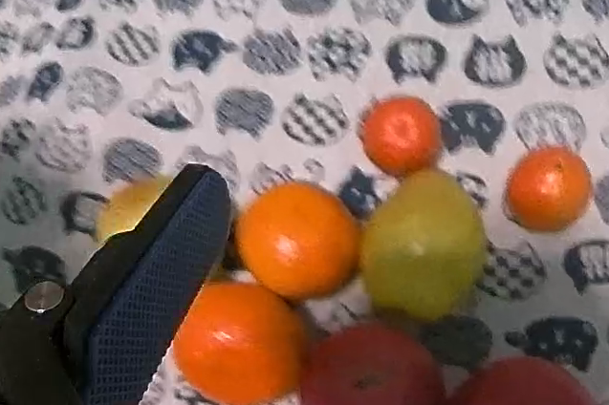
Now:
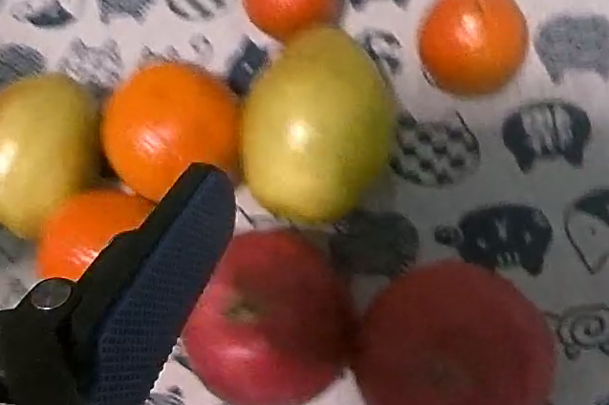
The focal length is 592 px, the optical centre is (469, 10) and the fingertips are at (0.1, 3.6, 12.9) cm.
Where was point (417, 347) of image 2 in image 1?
out of view
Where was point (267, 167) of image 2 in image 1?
[385, 277]
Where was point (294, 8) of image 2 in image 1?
[411, 152]
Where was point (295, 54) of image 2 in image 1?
[410, 190]
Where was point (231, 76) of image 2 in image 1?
[343, 198]
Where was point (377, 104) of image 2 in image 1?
[477, 235]
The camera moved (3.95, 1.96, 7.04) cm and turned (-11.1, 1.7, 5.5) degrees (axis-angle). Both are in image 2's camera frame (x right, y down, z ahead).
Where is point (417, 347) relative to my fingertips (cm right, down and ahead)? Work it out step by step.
Same point in image 1: out of view, so can't triangulate
Depth ≈ 16.3 cm
Right of the camera ≈ -1.6 cm
Down from the camera ≈ 10.5 cm
Offset = (right, down, depth) − fingertips = (-1.6, 10.5, 16.3) − (0.1, 3.6, 12.9) = (-1.7, 6.9, 3.4) cm
If I closed now, would that point be between the fingertips? no
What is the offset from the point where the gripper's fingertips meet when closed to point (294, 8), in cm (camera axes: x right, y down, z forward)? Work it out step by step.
Same point in image 1: (411, 152)
Lens distortion: small
Without the rotation = (411, 152) rotated by (11.1, -1.7, -5.5) degrees = (403, 41)
Parallax in x = 403 − 294 = 109 px
Pixels from centre = 403 − 469 = -66 px
Depth = (focal length × move right − pixels from centre × move ahead) / parallax = (592 × 3.95 − (-66) × 7.04) / 109 = (2338.4 − (-464.64)) / 109 = 2803.04 / 109 = 25.7 cm
Right of the camera ≈ -7.8 cm
Down from the camera ≈ -0.1 cm
Offset = (right, down, depth) − fingertips = (-7.8, -0.1, 25.7) − (0.1, 3.6, 12.9) = (-7.9, -3.7, 12.8) cm
If I closed now, would that point be between the fingertips? no
